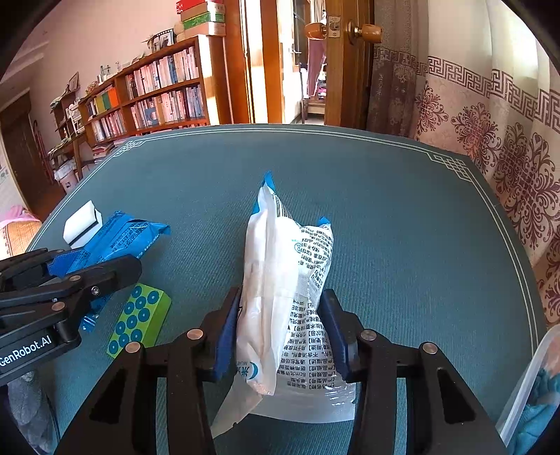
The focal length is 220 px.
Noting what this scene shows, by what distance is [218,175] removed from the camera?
0.787 feet

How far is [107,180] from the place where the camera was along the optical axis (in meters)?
0.280

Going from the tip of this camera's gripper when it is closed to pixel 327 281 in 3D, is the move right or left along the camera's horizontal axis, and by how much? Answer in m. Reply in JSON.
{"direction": "right", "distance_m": 0.030}

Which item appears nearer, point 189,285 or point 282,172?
point 189,285

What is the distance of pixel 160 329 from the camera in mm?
121

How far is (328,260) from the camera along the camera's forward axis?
118mm

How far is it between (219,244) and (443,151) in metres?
0.394

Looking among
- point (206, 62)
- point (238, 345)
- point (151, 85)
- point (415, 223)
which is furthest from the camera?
point (151, 85)

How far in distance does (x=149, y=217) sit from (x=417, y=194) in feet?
0.962

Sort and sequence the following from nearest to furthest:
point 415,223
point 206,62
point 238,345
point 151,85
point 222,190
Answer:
point 238,345 < point 415,223 < point 222,190 < point 206,62 < point 151,85

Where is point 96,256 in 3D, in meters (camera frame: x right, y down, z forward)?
(-0.117, 0.012, 0.099)

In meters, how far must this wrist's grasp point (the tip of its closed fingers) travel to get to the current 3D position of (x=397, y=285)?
0.082

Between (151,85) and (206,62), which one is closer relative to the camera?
(206,62)

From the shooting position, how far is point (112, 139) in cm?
129.1

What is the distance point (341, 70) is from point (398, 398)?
0.520 metres

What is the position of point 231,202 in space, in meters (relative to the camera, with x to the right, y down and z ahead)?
(-0.048, -0.034, 0.204)

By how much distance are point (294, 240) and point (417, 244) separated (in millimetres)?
119

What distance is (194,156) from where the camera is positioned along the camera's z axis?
0.282 m

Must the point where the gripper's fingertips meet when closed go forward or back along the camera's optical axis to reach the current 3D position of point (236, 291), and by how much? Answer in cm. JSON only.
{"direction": "back", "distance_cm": 2.0}

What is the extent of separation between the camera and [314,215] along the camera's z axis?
7.32 inches

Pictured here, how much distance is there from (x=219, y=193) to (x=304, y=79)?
9.445 feet

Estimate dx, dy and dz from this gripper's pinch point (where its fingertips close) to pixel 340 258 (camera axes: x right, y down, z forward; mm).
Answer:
(42, -21, 26)

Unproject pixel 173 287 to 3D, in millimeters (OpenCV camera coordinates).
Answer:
(-81, 38, 145)

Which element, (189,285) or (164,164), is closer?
(189,285)

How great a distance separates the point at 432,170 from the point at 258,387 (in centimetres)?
31.6

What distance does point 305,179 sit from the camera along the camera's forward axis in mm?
222

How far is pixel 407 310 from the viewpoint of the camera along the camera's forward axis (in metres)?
0.122
